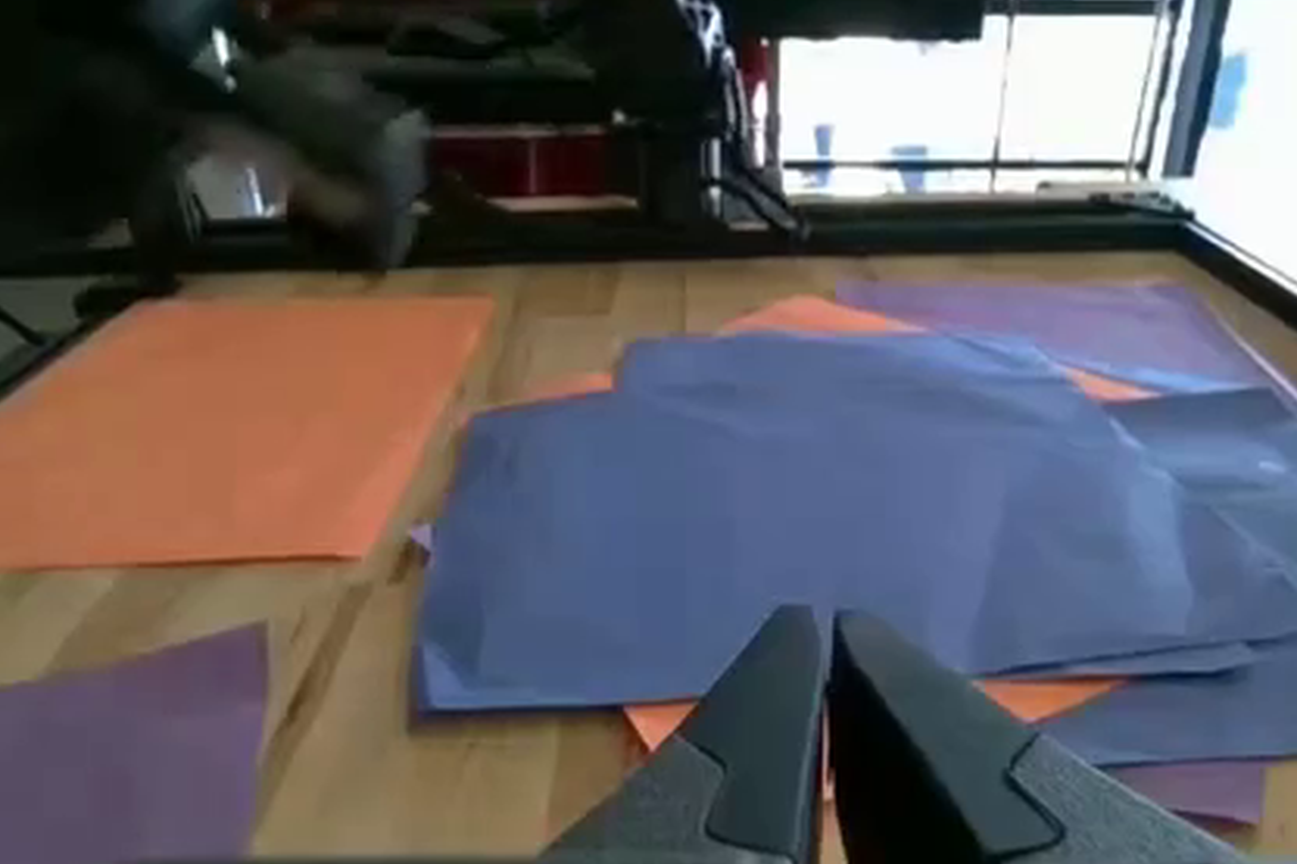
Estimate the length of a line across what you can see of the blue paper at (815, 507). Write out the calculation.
True size: about 31.3 cm
Endpoints: (437, 539), (1171, 478)
Apparent size = sqrt((1171 - 437)^2 + (539 - 478)^2) = 737 px
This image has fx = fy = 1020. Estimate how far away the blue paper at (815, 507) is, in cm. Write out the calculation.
Distance from the camera = focal length * true size / apparent size = 1020 * 31.3 / 737 = 43.3 cm
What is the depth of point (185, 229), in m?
0.697
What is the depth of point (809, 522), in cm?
41.3
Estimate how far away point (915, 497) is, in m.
0.429
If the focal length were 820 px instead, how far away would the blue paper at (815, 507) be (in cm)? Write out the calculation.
Distance from the camera = focal length * true size / apparent size = 820 * 31.3 / 737 = 34.8 cm
